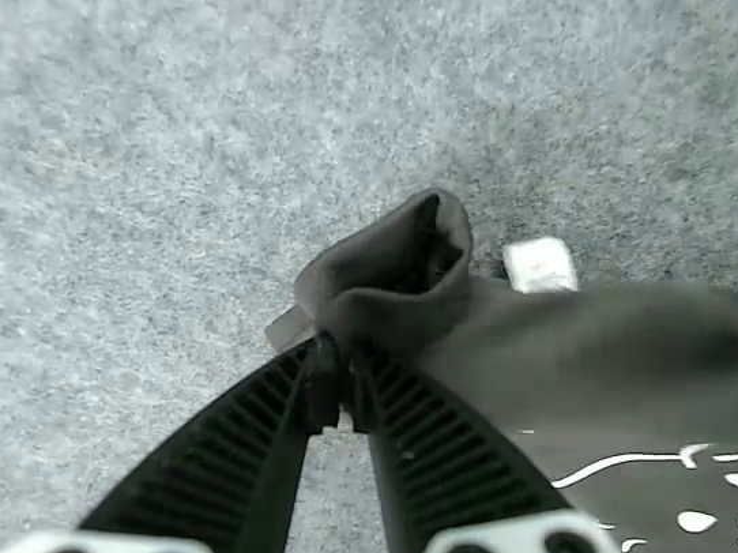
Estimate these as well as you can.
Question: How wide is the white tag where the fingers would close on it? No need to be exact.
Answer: 0.02 m

